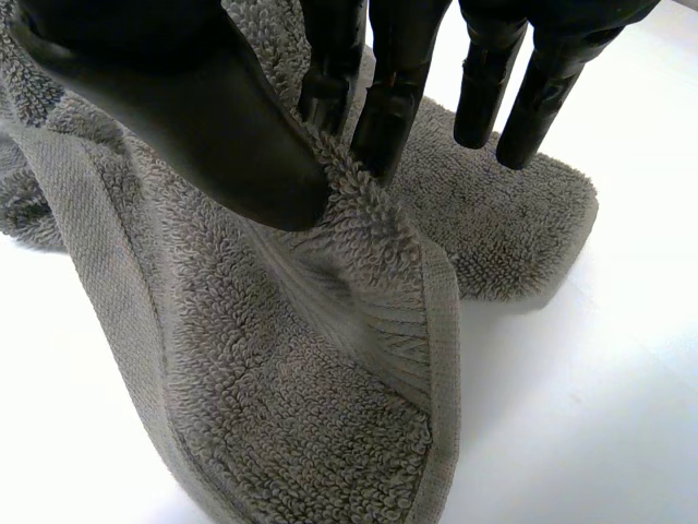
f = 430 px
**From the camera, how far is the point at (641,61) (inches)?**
About 16.0 in

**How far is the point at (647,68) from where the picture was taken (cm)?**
About 39.9 cm

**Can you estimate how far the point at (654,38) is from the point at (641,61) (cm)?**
About 7.7 cm

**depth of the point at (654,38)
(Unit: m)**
About 0.450 m

